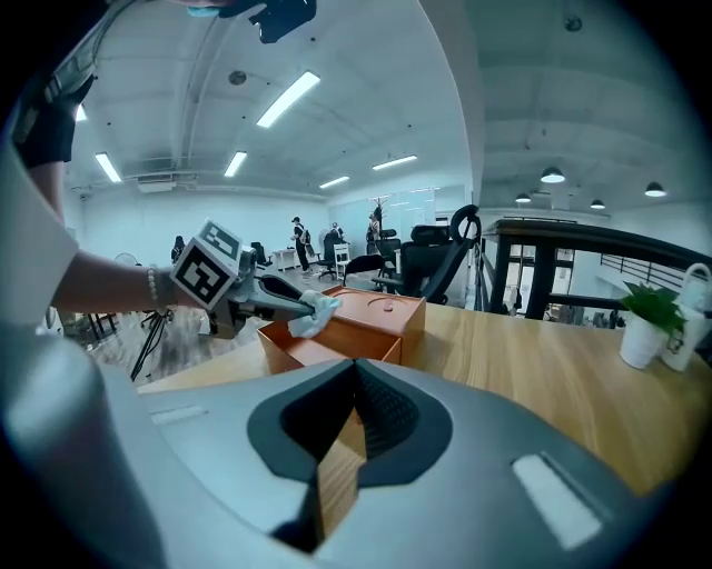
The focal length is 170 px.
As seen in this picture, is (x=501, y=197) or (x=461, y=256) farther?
(x=501, y=197)

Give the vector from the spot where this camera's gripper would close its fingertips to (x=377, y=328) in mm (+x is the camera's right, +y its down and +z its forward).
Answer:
(43, 32, 168)

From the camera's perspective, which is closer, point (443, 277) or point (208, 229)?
point (208, 229)

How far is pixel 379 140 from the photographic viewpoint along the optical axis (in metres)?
3.958

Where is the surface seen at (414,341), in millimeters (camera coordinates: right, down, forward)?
(113, 124, 305)

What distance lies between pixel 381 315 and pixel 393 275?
1.787 m

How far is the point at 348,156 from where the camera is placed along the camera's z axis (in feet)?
15.814

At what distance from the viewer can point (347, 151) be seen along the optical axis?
448.5 cm

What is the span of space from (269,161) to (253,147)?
1.004 metres

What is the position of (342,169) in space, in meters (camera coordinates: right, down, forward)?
(-0.518, -4.004, 5.555)

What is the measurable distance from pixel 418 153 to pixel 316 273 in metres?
4.825

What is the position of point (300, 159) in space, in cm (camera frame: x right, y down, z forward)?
(-177.7, -382.3, 461.5)

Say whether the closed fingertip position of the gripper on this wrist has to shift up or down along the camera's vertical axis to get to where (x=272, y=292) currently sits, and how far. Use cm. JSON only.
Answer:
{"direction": "up", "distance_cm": 3.3}

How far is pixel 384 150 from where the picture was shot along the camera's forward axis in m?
4.380

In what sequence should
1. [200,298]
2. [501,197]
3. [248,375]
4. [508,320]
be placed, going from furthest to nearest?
[501,197] > [508,320] > [248,375] > [200,298]

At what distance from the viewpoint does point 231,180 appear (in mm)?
3750

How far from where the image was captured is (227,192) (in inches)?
157.31

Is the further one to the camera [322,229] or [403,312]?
[322,229]

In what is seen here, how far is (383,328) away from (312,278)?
4.324m

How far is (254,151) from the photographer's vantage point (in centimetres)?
355.2

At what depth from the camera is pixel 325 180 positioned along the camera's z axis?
238.98 inches

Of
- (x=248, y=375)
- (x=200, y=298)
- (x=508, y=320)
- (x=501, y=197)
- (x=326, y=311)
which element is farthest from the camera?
(x=501, y=197)

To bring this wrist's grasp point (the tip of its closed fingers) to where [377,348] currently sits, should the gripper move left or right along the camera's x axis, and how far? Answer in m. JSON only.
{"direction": "right", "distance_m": 0.045}

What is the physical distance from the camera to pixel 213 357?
1.315 metres

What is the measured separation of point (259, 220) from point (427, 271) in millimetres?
5449

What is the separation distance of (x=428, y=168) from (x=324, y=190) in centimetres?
389.8

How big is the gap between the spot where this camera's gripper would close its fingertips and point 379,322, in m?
0.186
